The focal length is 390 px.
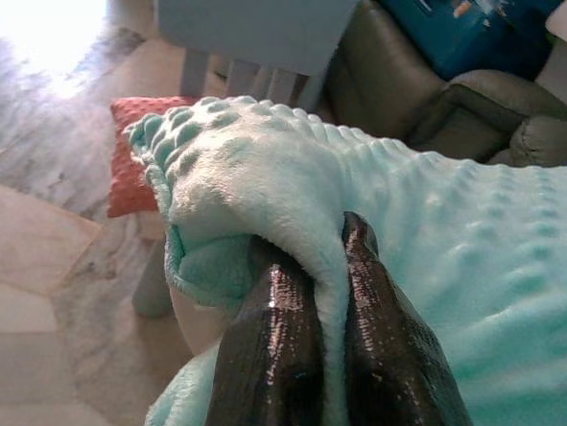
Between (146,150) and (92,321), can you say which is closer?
(146,150)

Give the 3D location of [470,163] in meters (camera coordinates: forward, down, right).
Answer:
(0.182, -0.023, 0.088)

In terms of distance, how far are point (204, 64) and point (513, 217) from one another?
64.2cm

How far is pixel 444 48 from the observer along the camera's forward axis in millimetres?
995

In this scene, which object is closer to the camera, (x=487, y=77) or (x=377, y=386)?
(x=377, y=386)

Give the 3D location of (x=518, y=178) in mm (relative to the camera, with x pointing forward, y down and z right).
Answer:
(182, -16, 112)

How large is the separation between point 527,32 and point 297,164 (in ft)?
3.40

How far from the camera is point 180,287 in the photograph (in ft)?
0.34

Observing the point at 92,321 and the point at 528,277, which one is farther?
the point at 92,321

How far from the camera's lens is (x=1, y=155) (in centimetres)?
89.9

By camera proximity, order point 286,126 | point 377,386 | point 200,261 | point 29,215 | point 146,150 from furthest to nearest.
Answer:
point 29,215
point 146,150
point 286,126
point 200,261
point 377,386

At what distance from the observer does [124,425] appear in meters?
0.66

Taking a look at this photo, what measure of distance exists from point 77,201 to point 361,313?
0.96m

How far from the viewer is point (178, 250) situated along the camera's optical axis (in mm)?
102

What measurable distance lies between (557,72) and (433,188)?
3.259ft

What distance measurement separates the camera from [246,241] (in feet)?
0.29

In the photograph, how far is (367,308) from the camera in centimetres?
6.4

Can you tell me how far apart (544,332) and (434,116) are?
0.94 m

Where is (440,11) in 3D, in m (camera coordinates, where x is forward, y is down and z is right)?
(1.021, -0.535, 0.417)

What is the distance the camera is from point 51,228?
0.84 meters

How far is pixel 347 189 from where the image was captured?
0.12 m

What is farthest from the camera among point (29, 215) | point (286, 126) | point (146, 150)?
point (29, 215)

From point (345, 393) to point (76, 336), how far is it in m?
0.79
